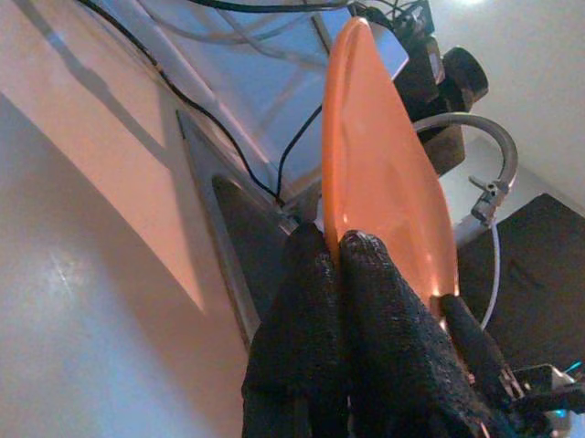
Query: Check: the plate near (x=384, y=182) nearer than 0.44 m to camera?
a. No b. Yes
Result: b. Yes
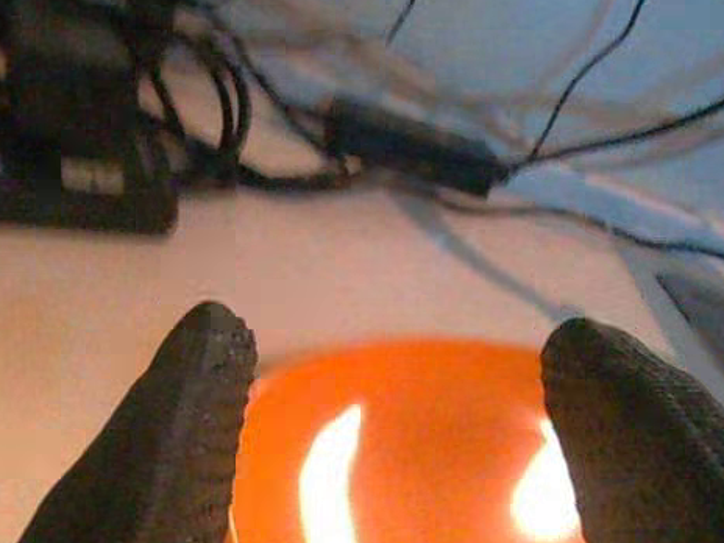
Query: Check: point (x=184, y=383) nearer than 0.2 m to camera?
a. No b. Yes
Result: b. Yes
